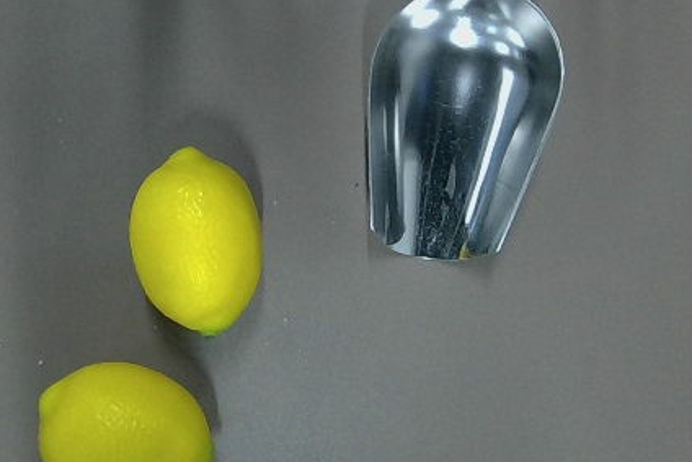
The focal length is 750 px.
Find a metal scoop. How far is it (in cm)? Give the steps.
Position in the image: (465, 71)
Edges: (409, 4), (559, 54)
Span in the image = sqrt((559 - 409)^2 + (54 - 4)^2) = 158 px
Physical span ≈ 7.9 cm
Distance from the camera = focal length * physical span / span in the image = 750 * 7.9 / 158 = 37.5 cm
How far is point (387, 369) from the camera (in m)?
0.415
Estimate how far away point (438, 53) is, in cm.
38.0
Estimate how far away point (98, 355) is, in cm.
41.0
